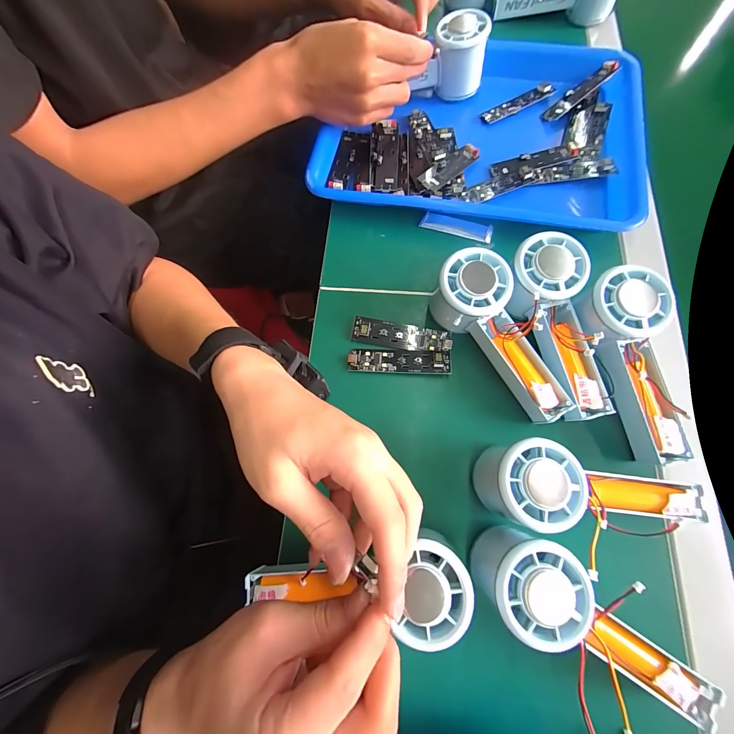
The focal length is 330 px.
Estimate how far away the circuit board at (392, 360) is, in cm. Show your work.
Endpoints: (346, 360), (451, 364)
Real size ~ 9.5 cm
Apparent size = sqrt((451 - 346)**2 + (364 - 360)**2) = 105 px
Depth = focal length * real size / apparent size = 330 * 9.5 / 105 = 29.9 cm
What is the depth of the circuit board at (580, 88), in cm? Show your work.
Endpoints: (544, 121), (618, 61)
Real size ~ 10.9 cm
Apparent size = sqrt((618 - 544)**2 + (121 - 61)**2) = 95 px
Depth = focal length * real size / apparent size = 330 * 10.9 / 95 = 37.9 cm
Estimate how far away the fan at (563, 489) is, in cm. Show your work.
Endpoints: (482, 452), (704, 521)
Real size ~ 17.0 cm
Apparent size = sqrt((704 - 482)**2 + (521 - 452)**2) = 232 px
Depth = focal length * real size / apparent size = 330 * 17.0 / 232 = 24.2 cm
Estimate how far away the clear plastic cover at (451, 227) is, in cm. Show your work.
Endpoints: (421, 219), (492, 235)
Real size ~ 7.7 cm
Apparent size = sqrt((492 - 421)**2 + (235 - 219)**2) = 73 px
Depth = focal length * real size / apparent size = 330 * 7.7 / 73 = 34.8 cm
